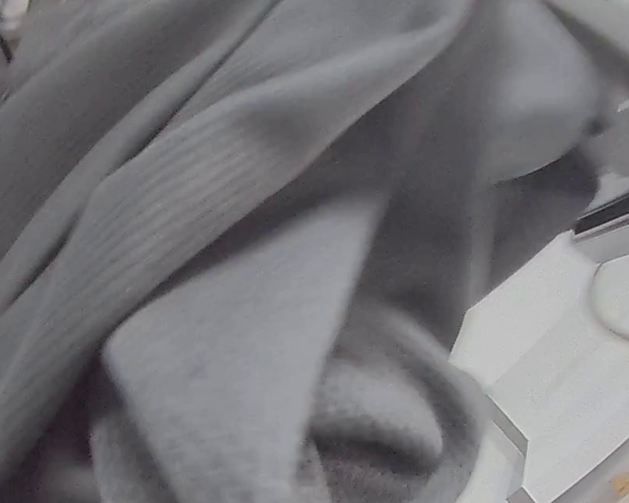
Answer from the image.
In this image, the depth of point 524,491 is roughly 1.42 meters.
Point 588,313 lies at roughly 2.12 meters from the camera.
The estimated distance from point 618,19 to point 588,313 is 2.58 meters.
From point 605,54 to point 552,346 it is 2.54 meters.
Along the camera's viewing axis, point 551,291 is 2.13 meters out.
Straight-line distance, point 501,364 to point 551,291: 0.50 meters.
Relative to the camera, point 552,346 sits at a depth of 2.17 meters.
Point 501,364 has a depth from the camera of 2.19 meters.
